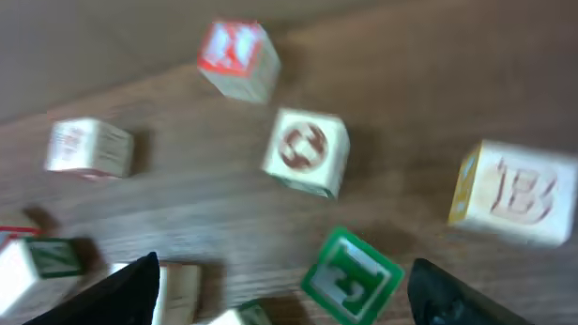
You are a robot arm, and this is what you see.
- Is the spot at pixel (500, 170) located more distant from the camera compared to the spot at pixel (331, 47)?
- No
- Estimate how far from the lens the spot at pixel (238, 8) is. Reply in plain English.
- The distance between the camera and the spot at pixel (238, 8) comes out to 17.8 cm.
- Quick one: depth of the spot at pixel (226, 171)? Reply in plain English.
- From where the picture was taken, the spot at pixel (226, 171) is about 18.6 cm away.
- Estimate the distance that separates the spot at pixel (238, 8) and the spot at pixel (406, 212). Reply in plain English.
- Straight-line distance, the spot at pixel (238, 8) to the spot at pixel (406, 212): 14.8 cm.
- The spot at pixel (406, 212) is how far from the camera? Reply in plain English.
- In this image, the depth of the spot at pixel (406, 212) is roughly 15.4 cm.
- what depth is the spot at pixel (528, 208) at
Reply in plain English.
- The distance from the camera to the spot at pixel (528, 208) is 11.5 cm.
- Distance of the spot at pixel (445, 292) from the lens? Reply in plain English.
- Relative to the camera, the spot at pixel (445, 292) sits at a depth of 7.5 cm.
